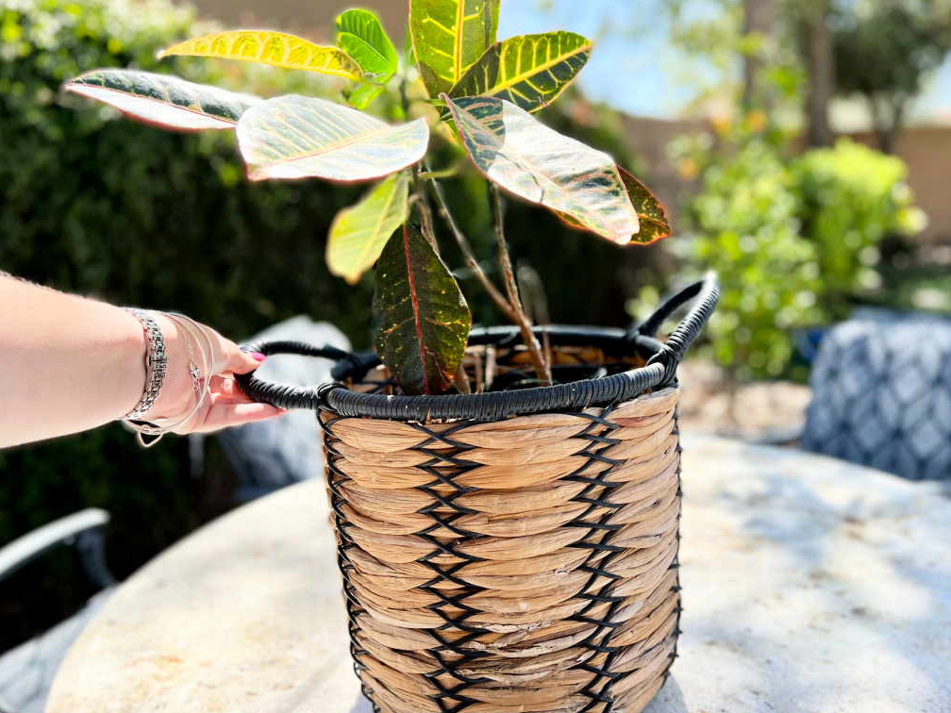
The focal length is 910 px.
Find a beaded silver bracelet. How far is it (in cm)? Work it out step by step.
Position in the image: (151, 363)
Opposite edges: (141, 417), (152, 315)
Size in the image = sqrt((152 - 141)^2 + (417 - 315)^2) = 103 px
Actual size: about 7.1 cm
Distance from the camera = focal length * actual size / size in the image = 910 * 7.1 / 103 = 62.7 cm
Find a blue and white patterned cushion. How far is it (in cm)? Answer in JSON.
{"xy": [929, 395], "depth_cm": 163.6}
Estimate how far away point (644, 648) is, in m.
0.689
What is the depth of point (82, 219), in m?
1.828
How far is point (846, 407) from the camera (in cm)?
173.1
